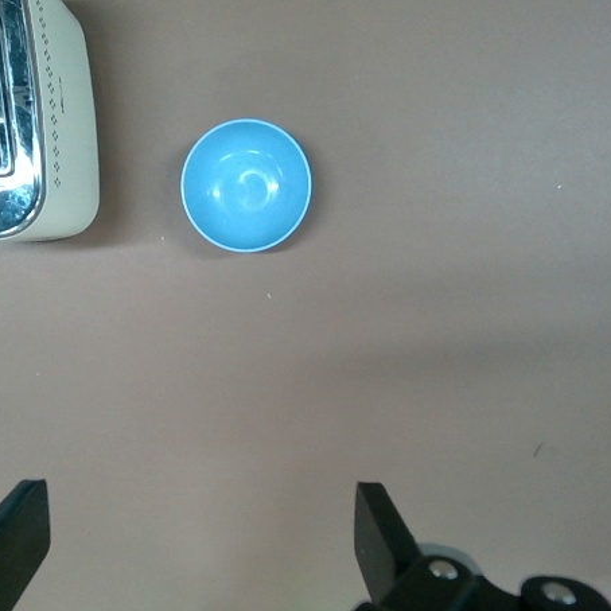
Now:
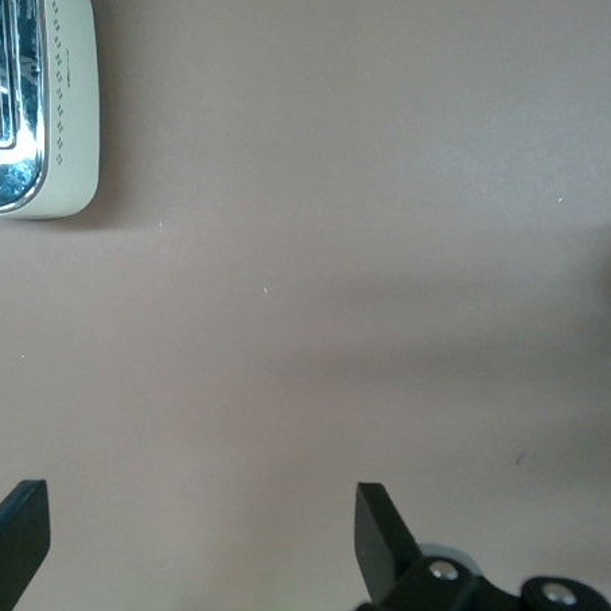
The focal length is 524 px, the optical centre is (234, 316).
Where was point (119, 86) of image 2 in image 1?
[114, 107]
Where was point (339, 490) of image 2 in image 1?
[355, 490]
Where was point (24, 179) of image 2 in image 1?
[24, 203]
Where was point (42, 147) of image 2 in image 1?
[39, 172]
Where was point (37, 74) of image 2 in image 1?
[30, 103]
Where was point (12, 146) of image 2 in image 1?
[11, 172]
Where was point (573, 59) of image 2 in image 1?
[563, 47]
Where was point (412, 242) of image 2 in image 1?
[412, 240]
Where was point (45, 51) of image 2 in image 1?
[36, 81]
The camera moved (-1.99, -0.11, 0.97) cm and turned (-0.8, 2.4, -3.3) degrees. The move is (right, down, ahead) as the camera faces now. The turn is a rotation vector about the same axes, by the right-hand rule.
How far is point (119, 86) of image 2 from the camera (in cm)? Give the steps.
Same point in image 1: (114, 107)
Lens distortion: small
With the camera's turn undone = (114, 107) rotated by (0.8, -2.4, 3.3) degrees = (103, 89)
Disparity in x = 103 - 119 = -16 px
Pixels from centre = 103 - 234 = -131 px
Depth = (focal length * move right - pixels from centre * move ahead) / disparity = (524 * (-1.99) - (-131) * 0.97) / (-16) = (-1042.76 - (-127.07)) / (-16) = -915.69 / (-16) = 57.2 cm
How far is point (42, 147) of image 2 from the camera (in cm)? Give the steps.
Same point in image 1: (39, 172)
Lens distortion: small
With the camera's turn undone = (39, 172) rotated by (0.8, -2.4, 3.3) degrees = (22, 150)
Disparity in x = 22 - 42 = -20 px
Pixels from centre = 22 - 234 = -212 px
Depth = (focal length * move right - pixels from centre * move ahead) / disparity = (524 * (-1.99) - (-212) * 0.97) / (-20) = (-1042.76 - (-205.64)) / (-20) = -837.12 / (-20) = 41.9 cm
